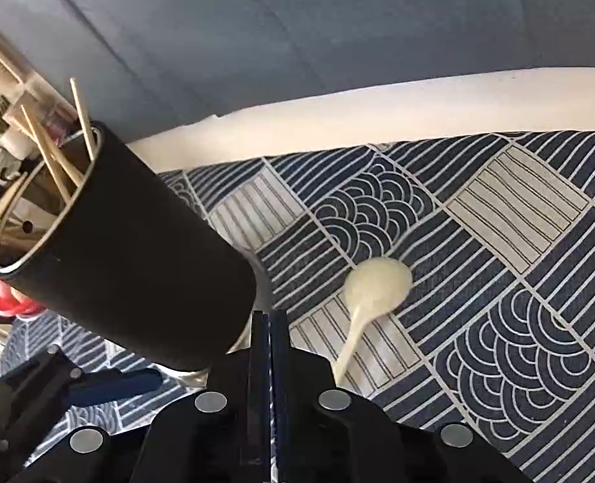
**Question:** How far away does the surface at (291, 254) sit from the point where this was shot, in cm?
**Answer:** 29.6 cm.

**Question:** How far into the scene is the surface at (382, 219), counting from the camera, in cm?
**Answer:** 27.4 cm.

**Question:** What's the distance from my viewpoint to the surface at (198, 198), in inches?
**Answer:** 15.0 in.

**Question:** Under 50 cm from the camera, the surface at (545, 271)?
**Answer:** Yes.

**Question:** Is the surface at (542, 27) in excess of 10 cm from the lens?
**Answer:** Yes.

